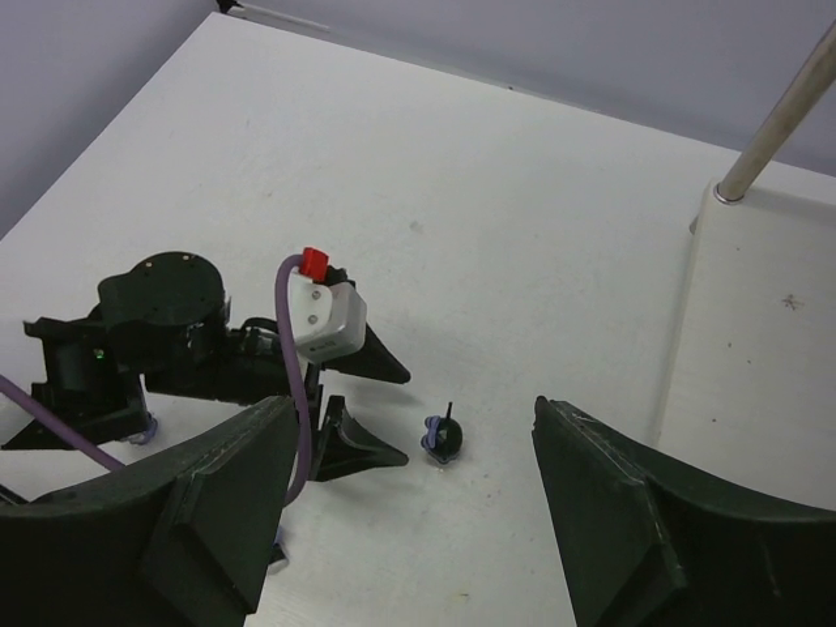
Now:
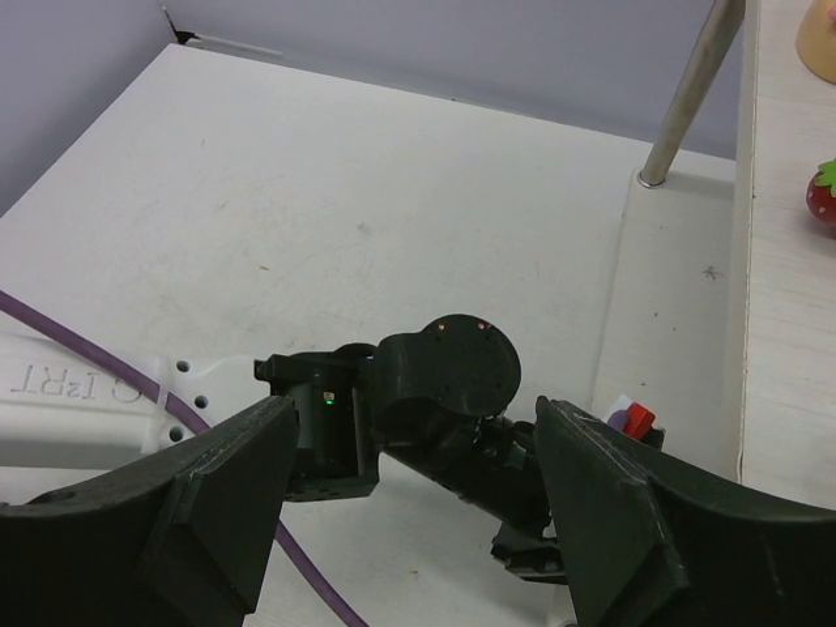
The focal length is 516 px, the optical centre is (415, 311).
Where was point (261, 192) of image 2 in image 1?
[309, 182]
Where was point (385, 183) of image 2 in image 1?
[439, 178]
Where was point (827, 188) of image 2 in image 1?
out of view
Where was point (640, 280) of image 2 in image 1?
[714, 305]
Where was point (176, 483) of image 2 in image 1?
on the gripper
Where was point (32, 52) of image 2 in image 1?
[74, 22]
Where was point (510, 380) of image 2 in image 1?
moved
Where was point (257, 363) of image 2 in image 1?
moved
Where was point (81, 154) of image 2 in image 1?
[122, 131]
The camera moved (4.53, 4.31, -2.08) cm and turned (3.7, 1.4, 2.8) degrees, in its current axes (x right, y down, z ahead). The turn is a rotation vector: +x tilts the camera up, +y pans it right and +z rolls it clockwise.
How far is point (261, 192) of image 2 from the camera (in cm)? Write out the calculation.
Same point in image 1: (309, 182)
Lens distortion: small
Corrected for the turn = (309, 182) rotated by (-3.7, -1.4, -2.8) degrees = (292, 222)
Shift in x = 292 − 261 = 31 px
Pixels from centre = 292 − 415 = -123 px
Depth = (focal length × move right − pixels from centre × move ahead) / shift = (516 × 4.53 − (-123) × (-2.08)) / 31 = (2337.48 − 255.84) / 31 = 2081.64 / 31 = 67.1 cm
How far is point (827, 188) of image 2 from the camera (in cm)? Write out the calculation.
Same point in image 1: out of view, so can't triangulate
Estimated depth ≈ 16.1 cm
